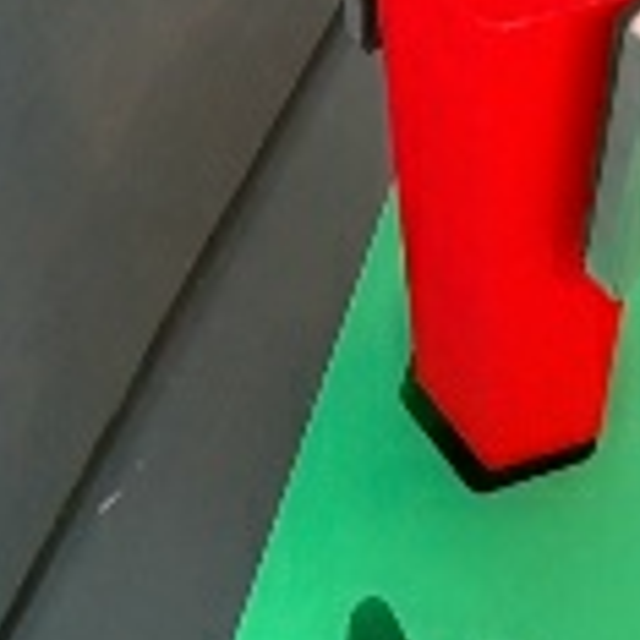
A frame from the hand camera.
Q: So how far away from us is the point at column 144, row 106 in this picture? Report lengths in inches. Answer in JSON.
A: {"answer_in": 11.7}
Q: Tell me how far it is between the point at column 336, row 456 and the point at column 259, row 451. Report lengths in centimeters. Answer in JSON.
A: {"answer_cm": 6.8}
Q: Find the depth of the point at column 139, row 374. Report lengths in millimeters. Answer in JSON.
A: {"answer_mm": 292}
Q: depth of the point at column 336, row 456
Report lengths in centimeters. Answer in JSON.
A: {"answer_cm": 20.7}
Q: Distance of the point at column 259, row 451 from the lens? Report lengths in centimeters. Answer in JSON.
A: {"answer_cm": 27.1}
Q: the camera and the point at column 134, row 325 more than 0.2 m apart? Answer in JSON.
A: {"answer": true}
